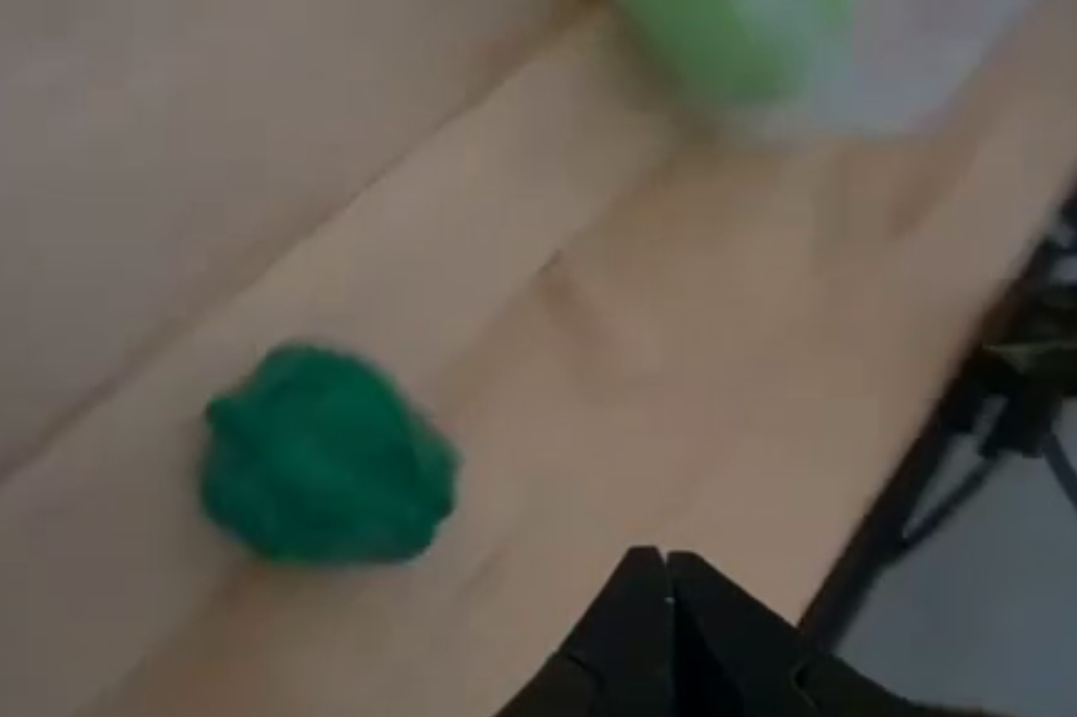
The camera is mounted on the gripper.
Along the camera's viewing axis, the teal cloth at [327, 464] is 173 mm out.
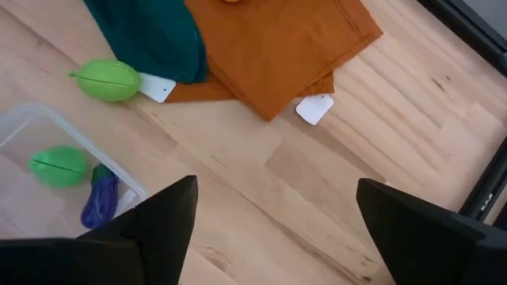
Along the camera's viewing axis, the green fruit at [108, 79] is 287 mm out.
